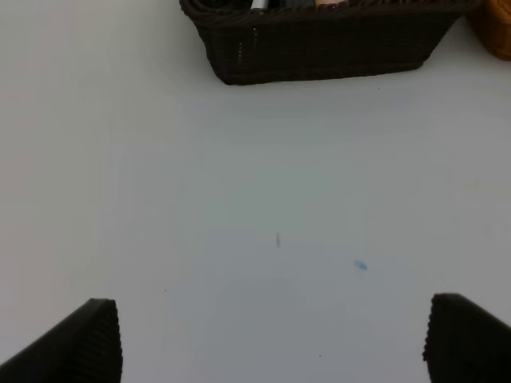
Q: Is the dark basket at x=366, y=37 on the left or right of the gripper as seen in the photo?
A: right
Q: How far does the arm still need to advance before the fingertips are even with the dark basket at x=366, y=37 (inches)?
A: 16.1
Q: What vertical jog, in the gripper's frame, puts the fingertips in line with the dark basket at x=366, y=37 (inches)? Positive means up.
A: 1.1
